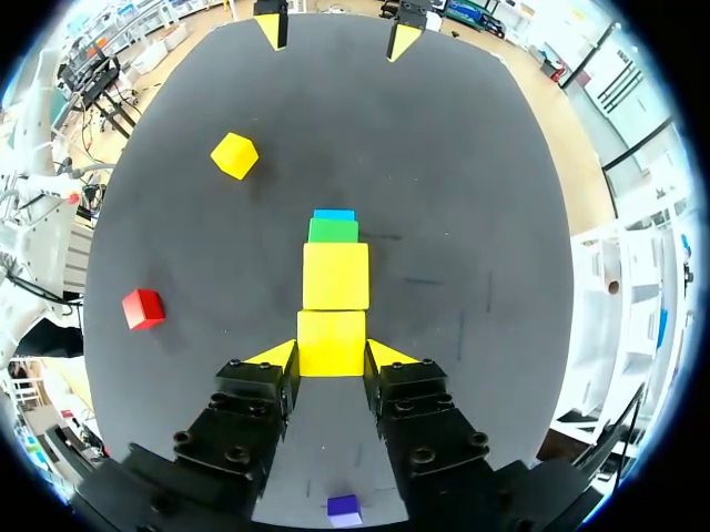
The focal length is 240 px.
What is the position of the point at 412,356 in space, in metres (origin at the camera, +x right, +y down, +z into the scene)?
(0.061, 0.084, 0.182)

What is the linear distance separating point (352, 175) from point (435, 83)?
0.217 metres

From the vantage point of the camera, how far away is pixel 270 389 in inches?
2.64

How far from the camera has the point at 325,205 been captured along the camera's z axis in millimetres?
204

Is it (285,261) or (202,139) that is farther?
(202,139)

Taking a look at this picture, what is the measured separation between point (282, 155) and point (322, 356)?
0.190 m

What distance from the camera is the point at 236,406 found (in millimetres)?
62

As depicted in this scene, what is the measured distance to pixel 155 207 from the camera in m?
0.197

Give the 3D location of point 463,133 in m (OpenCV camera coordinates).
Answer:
(0.150, -0.154, 0.229)

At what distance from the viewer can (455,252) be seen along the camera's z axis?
0.658ft

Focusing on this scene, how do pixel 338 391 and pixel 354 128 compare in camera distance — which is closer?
pixel 338 391

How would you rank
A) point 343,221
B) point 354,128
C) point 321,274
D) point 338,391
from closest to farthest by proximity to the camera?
point 321,274 < point 343,221 < point 338,391 < point 354,128

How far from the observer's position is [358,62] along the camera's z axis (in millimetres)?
247

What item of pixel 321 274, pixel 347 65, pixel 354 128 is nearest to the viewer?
pixel 321 274

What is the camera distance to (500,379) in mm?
178

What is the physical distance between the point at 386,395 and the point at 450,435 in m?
0.027

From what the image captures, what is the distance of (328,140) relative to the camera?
8.55 inches

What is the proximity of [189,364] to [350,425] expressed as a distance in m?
0.158

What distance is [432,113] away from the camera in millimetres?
232

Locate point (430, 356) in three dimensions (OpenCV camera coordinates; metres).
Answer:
(0.079, 0.086, 0.182)

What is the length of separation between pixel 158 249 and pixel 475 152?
14.55 inches

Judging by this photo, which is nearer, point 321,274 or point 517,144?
point 321,274

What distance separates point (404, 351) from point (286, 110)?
0.277m
